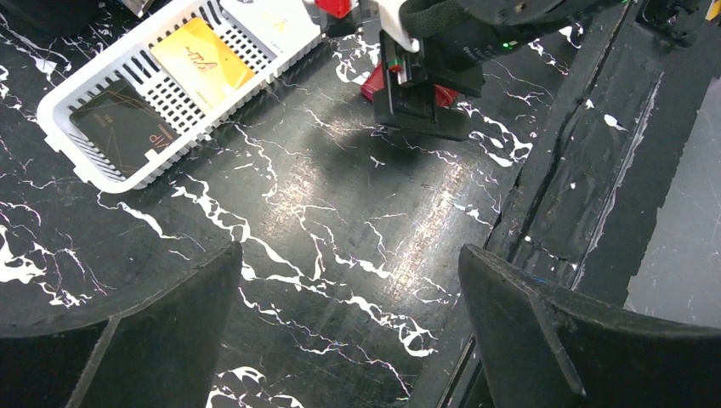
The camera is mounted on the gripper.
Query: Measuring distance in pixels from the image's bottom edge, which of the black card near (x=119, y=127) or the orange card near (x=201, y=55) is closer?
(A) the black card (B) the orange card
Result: (A) the black card
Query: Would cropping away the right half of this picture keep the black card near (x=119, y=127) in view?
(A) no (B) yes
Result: (B) yes
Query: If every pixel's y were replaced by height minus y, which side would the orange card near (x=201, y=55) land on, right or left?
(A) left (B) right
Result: (A) left
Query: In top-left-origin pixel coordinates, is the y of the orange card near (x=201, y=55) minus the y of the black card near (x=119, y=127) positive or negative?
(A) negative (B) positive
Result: (A) negative
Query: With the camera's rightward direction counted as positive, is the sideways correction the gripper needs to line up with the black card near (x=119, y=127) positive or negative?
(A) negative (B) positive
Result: (A) negative
